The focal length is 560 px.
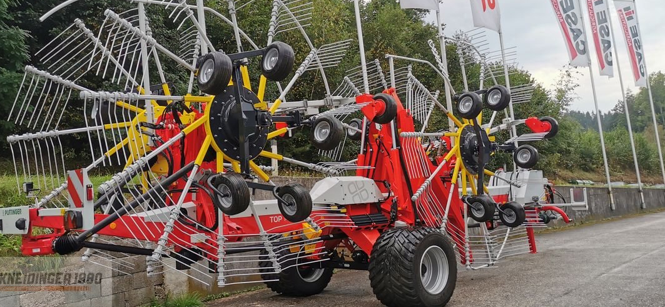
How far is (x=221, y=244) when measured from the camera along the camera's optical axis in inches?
202

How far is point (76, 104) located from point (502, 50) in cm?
884

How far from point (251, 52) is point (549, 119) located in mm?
5838

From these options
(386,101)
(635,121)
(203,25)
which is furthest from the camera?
(635,121)

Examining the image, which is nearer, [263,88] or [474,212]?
[263,88]

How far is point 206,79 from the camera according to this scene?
4.89m

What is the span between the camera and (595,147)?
35.7 m

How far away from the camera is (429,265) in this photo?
6371 mm

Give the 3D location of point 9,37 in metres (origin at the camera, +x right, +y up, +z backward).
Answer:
(-5.75, 2.06, -10.07)

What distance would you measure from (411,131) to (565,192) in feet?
43.7

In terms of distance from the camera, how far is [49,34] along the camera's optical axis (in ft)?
38.8

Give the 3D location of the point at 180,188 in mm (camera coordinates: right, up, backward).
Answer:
(-1526, -349, -5647)

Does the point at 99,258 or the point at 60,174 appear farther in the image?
the point at 60,174

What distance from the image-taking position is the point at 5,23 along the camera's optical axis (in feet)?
36.3

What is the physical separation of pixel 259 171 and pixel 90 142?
64.2 inches

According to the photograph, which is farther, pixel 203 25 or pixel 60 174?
pixel 60 174

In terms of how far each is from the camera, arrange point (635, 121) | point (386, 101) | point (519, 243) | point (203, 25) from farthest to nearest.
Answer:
point (635, 121)
point (519, 243)
point (386, 101)
point (203, 25)

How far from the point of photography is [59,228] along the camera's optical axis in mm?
4793

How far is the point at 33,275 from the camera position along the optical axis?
5.69 meters

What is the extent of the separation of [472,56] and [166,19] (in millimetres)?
8108

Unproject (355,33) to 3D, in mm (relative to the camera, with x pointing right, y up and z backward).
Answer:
(835, 4434, -20764)

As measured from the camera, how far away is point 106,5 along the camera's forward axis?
40.1ft

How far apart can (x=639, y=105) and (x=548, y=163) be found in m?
50.3
